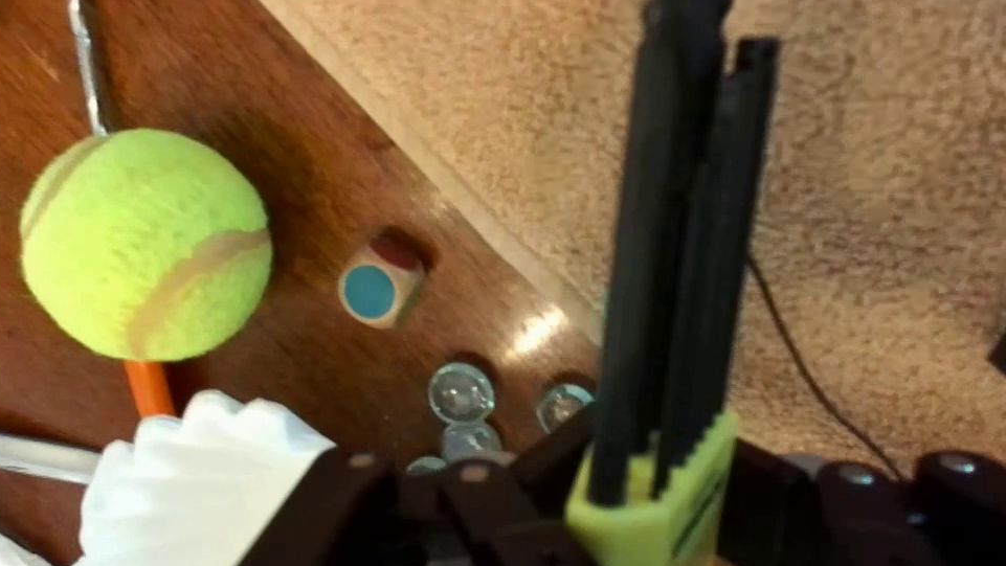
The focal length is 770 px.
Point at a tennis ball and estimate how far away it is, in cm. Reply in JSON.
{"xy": [146, 247], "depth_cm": 19.3}
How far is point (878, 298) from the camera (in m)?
0.194
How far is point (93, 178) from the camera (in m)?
0.191
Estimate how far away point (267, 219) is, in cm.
23.9
